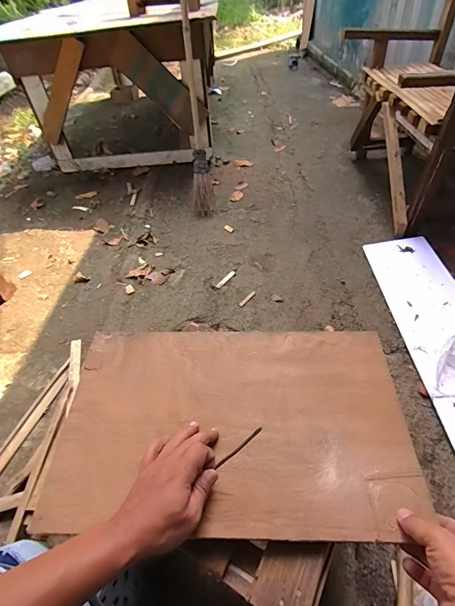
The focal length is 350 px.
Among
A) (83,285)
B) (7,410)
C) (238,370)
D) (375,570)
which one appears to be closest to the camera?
(238,370)

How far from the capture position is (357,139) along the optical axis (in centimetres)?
210.6

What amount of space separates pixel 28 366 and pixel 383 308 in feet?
4.079

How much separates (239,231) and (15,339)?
107.1cm

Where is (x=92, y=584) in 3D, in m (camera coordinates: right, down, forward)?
(-0.121, 0.253, 0.312)

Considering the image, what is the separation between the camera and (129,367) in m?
0.556

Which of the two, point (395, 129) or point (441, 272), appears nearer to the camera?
point (441, 272)

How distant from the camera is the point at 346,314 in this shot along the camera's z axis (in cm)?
124.6

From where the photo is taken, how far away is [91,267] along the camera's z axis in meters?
1.557

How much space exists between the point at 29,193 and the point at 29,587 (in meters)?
2.433

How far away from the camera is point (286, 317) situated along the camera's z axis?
49.53 inches

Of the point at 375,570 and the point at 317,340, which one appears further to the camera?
the point at 375,570

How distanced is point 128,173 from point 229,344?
217.0 cm

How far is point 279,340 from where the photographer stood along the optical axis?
22.75 inches

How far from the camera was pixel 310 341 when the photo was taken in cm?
57.5

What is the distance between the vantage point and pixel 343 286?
1354 millimetres

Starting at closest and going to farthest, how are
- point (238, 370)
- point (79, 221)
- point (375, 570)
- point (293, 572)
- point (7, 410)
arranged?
point (293, 572), point (238, 370), point (375, 570), point (7, 410), point (79, 221)

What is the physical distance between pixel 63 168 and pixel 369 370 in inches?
98.94

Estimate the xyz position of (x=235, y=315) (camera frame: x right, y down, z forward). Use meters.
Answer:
(0.031, 0.048, 1.289)

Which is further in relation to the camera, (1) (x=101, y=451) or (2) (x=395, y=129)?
(2) (x=395, y=129)

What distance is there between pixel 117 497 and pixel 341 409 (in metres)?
0.321

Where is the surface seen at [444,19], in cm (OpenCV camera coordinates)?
(111.8, -146.4, 178.8)

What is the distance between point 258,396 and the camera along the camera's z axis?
514 millimetres
